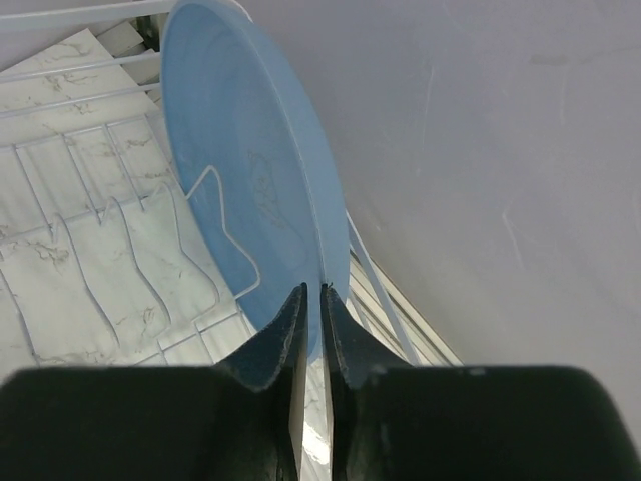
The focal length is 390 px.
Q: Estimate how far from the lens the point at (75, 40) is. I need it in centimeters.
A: About 30.3 cm.
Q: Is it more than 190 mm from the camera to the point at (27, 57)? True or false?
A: True.
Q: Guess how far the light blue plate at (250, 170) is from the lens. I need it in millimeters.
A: About 239 mm.
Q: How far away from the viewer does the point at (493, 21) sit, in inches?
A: About 6.5 in.
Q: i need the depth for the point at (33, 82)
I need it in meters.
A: About 0.288 m.
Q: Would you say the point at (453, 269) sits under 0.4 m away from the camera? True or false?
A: True.
